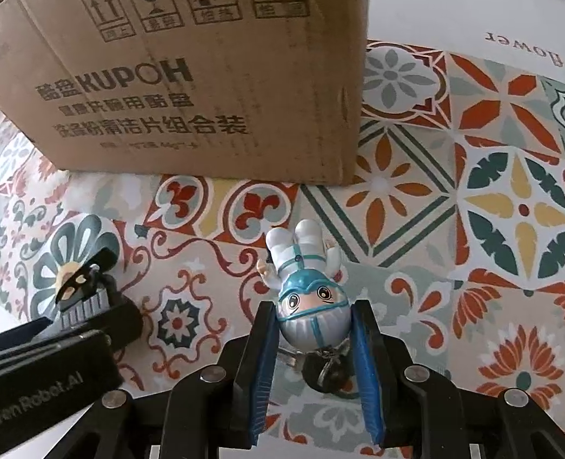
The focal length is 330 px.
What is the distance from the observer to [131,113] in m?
0.148

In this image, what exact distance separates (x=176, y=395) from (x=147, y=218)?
149 mm

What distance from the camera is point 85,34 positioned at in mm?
100

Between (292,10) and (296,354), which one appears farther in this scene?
(296,354)

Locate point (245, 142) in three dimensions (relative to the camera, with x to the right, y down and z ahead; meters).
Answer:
(-0.018, -0.042, 0.157)

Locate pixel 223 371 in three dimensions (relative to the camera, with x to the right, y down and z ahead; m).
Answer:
(-0.016, 0.036, 0.080)

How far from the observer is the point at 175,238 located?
188 millimetres

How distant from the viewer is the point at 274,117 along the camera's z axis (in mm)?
135

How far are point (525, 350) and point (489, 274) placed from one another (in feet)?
0.152

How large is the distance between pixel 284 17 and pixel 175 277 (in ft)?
0.462

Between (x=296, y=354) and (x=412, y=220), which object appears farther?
(x=412, y=220)

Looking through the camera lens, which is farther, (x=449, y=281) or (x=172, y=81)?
(x=449, y=281)

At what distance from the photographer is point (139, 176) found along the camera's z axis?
21.4cm

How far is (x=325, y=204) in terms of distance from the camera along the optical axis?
0.182 metres

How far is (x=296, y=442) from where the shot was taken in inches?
5.21

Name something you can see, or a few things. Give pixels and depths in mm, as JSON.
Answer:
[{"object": "patterned mat", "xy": [520, 212], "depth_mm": 159}, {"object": "open cardboard box", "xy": [201, 71], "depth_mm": 116}, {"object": "small white-and-blue figurine keychain", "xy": [309, 304], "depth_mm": 105}]

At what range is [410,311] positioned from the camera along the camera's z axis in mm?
150

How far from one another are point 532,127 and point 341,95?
6.80 inches
